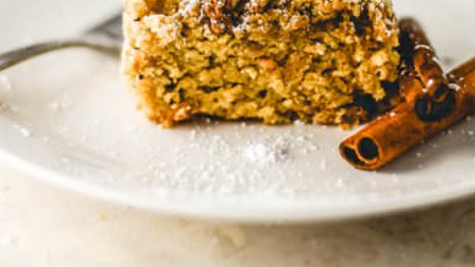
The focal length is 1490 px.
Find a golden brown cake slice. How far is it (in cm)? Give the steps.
Position in the image: (261, 11)
Endpoints: (126, 9), (393, 14)
Size in the image = sqrt((393 - 126)^2 + (14 - 9)^2) = 267 px
Actual size: about 6.3 cm
Depth = focal length * actual size / size in the image = 1490 * 6.3 / 267 = 35.2 cm
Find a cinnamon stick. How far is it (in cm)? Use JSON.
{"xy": [467, 102], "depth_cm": 34.7}
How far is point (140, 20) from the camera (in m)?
0.35
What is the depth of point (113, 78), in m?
0.37
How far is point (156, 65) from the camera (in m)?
0.35
